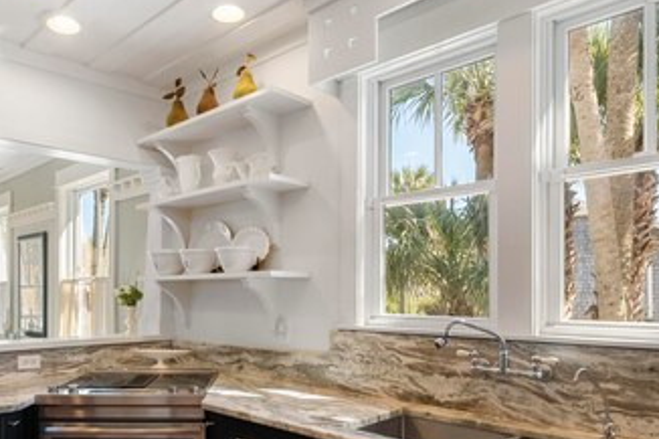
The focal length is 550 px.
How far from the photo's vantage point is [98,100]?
3.30m

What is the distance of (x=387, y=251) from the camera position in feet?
8.80

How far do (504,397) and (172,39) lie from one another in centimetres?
240

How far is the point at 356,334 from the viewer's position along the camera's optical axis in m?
2.53

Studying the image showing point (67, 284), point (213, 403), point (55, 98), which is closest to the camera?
point (213, 403)

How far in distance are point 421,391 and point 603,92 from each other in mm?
1298

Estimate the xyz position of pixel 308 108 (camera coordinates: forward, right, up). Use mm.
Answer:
(2900, -130, 551)

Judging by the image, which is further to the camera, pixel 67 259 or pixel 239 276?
pixel 67 259

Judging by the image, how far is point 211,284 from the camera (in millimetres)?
3267

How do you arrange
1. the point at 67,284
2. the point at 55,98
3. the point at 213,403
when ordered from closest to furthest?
1. the point at 213,403
2. the point at 55,98
3. the point at 67,284

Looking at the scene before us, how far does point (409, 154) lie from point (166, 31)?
1.43 metres

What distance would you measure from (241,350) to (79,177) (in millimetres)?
2463

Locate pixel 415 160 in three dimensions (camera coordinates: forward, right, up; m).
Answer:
(2.66, 0.37, 0.25)

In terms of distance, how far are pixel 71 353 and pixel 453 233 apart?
218 centimetres

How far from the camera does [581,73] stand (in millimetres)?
2226

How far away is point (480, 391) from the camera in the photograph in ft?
7.03

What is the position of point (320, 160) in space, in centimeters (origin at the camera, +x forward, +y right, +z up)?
(284, -7, 28)

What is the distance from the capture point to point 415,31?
8.34ft

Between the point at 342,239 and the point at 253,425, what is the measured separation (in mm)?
996

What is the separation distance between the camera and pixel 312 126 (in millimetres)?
2887

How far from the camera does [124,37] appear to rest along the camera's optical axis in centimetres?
296

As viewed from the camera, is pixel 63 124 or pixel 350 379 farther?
pixel 63 124
